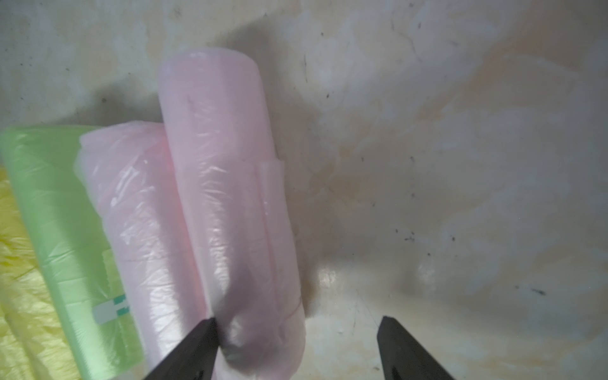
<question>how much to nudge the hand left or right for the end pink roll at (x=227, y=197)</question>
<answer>Left by 2.8 centimetres</answer>
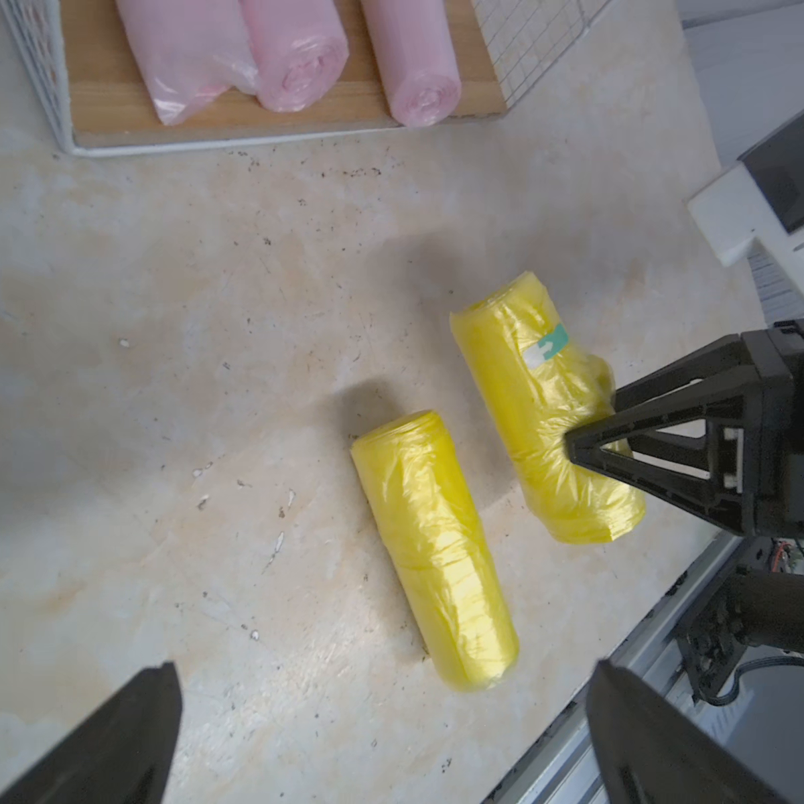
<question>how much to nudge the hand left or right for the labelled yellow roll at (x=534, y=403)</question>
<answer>Right by 8.1 centimetres</answer>
